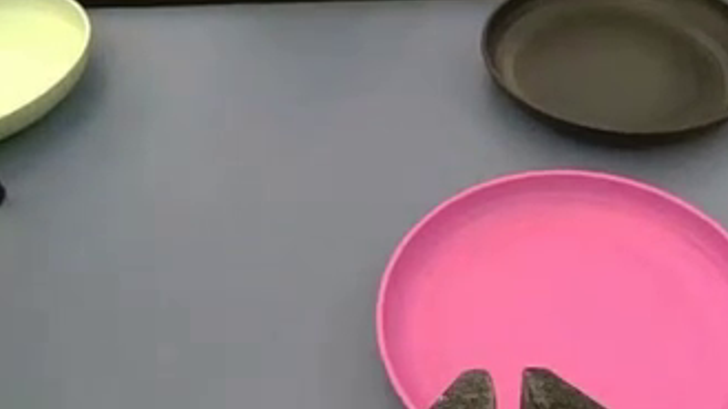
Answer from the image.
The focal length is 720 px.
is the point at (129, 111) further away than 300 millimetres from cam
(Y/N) Y.
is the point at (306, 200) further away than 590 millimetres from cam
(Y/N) N.
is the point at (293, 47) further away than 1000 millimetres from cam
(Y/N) N.
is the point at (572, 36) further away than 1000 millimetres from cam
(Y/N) N.
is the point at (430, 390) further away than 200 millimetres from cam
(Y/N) Y.
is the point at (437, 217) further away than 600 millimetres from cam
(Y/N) N.
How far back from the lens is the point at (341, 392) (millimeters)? About 342 millimetres.
